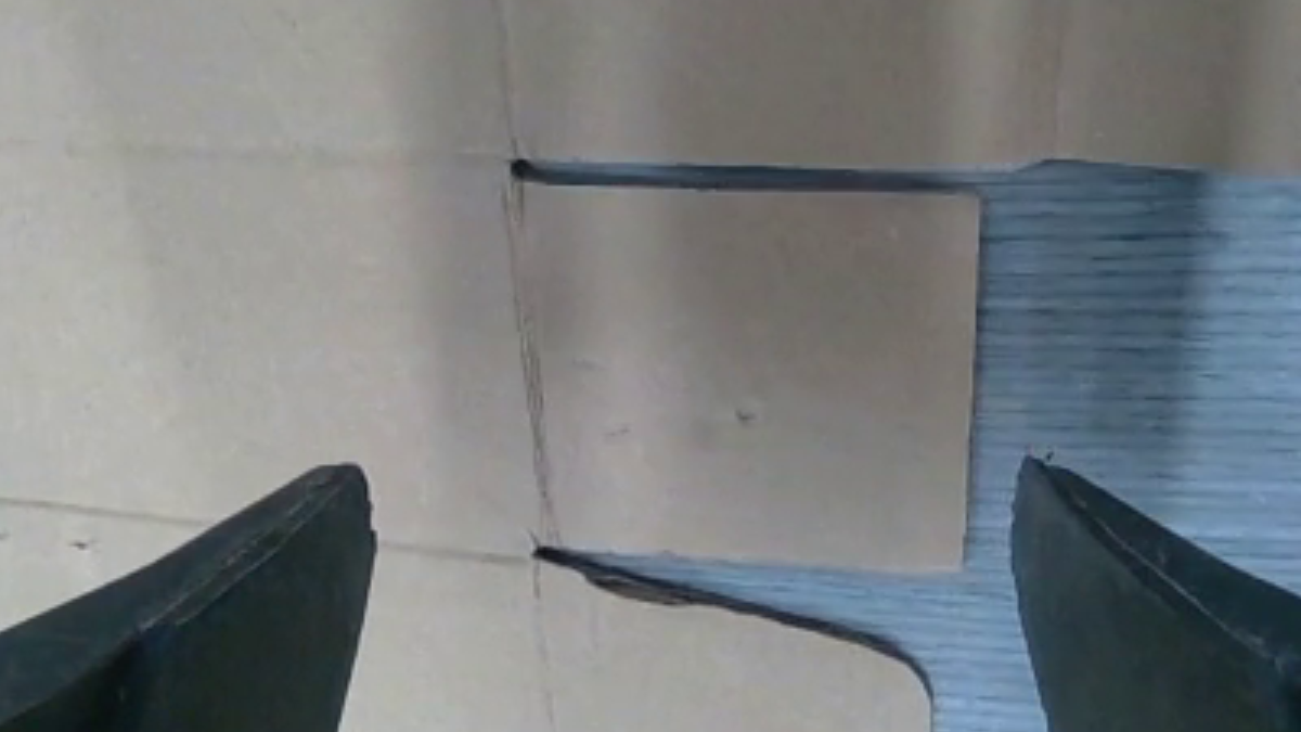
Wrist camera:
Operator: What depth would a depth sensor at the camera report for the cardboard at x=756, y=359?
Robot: 16.5cm
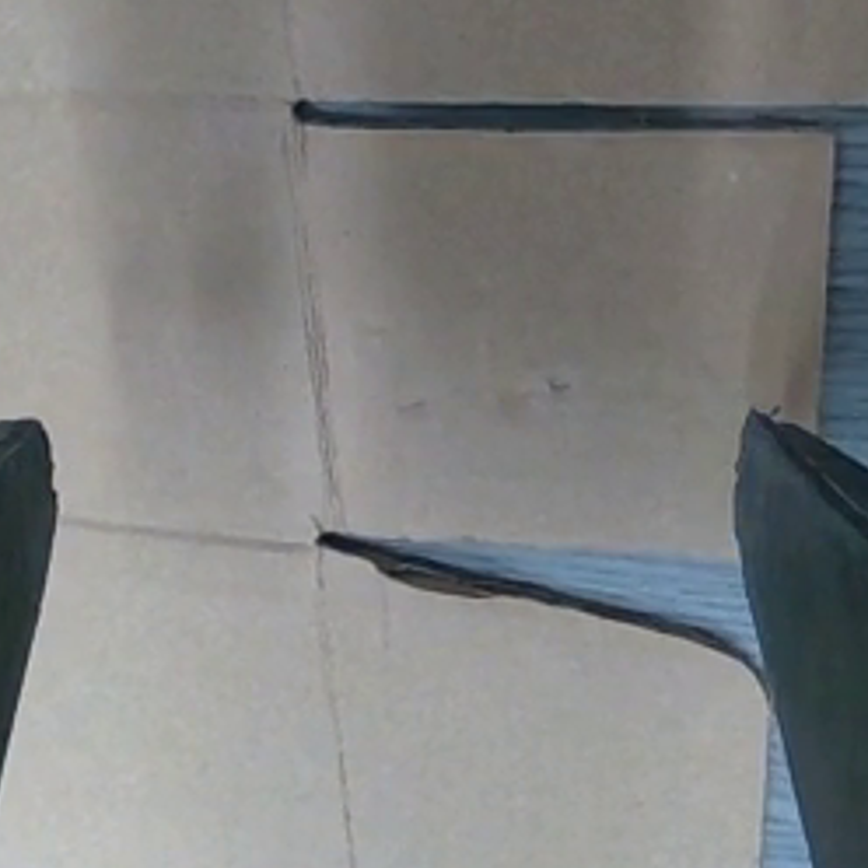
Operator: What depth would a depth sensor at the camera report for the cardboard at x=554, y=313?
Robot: 15.5cm
